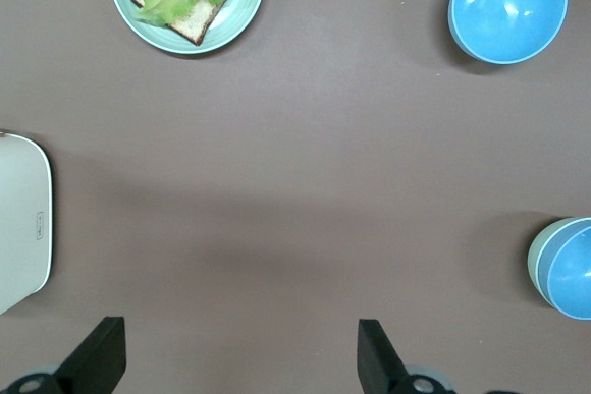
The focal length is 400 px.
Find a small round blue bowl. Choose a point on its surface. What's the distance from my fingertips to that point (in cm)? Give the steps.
Where the fingertips would meet: pixel (243, 327), depth ≈ 16.4 cm
Small round blue bowl: pixel (560, 250), depth ≈ 49.6 cm
Forward = object depth - fingertip depth = 49.6 - 16.4 = 33.2 cm
Right of the fingertips ≈ 38.1 cm
Down from the fingertips ≈ 3.0 cm
Total distance = sqrt(forward^2 + right^2 + down^2) = sqrt(33.2^2 + 38.1^2 + 3.0^2) = 50.6 cm
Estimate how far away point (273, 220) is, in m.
0.561
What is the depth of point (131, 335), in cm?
59.6
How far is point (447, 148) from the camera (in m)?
0.542
